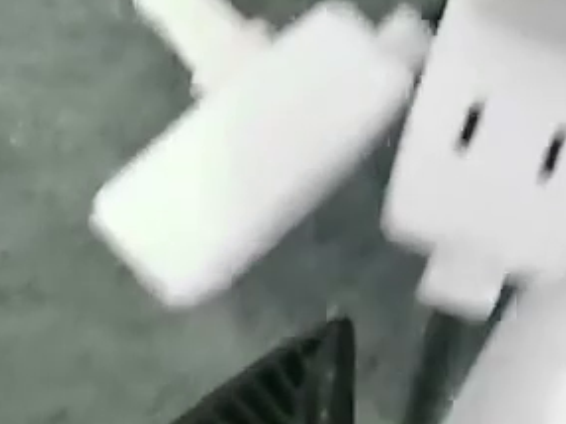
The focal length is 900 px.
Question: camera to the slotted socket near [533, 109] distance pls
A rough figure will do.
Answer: 12 centimeters

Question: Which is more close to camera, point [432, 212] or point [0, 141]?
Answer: Point [432, 212]

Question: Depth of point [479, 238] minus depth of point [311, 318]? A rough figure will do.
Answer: -5 centimeters

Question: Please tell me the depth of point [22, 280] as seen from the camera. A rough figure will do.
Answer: 17 centimeters

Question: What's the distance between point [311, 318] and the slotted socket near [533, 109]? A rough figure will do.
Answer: 7 centimeters

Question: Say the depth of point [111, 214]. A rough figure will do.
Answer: 14 centimeters

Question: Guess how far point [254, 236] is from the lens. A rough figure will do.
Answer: 13 centimeters

